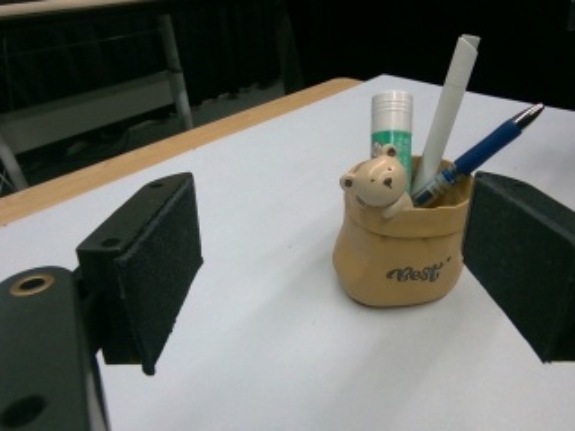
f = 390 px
### Which has the larger distance to the camera, the spot at (327, 105) or the white pen at pixel (448, 99)? Reply in plain English.
Comparing the white pen at pixel (448, 99) and the spot at (327, 105), the more distant object is the spot at (327, 105).

### Estimate, in the real 3D scene, the distance from the blue pen at pixel (482, 149) to the holder at pixel (401, 255). (in centimeters) Reply in plain English.
The direct distance between the blue pen at pixel (482, 149) and the holder at pixel (401, 255) works out to 7.8 cm.

### Looking at this photo, is the blue pen at pixel (482, 149) or the spot at (27, 157) farther from where the picture was taken? Reply in plain English.
Measured from the camera, the farther of the blue pen at pixel (482, 149) and the spot at (27, 157) is the spot at (27, 157).

### What's the z-distance of the holder at pixel (401, 255) from the camera (centimeters)? Reply in plain English.
The depth of the holder at pixel (401, 255) is 22.5 cm.

### What's the depth to the green-and-white glue stick at pixel (392, 124) (centimeters)? Reply in plain English.
The estimated depth of the green-and-white glue stick at pixel (392, 124) from the camera is 23.7 cm.

### At what distance from the camera does the spot at (203, 67) appear (centimeters)? Reply in plain English.
In this image, the depth of the spot at (203, 67) is roughly 236.6 cm.

### Taking depth into account, what's the distance between the white pen at pixel (448, 99) and the green-and-white glue stick at pixel (392, 124) (centimeters)? Reply in plain English.
Measured point to point, the white pen at pixel (448, 99) and the green-and-white glue stick at pixel (392, 124) are 3.5 cm apart.

### how far is the spot at (480, 297) from the spot at (401, 338) in real life
(in centimeters) Reply in plain English.
The straight-line distance between the spot at (401, 338) and the spot at (480, 297) is 6.7 cm.

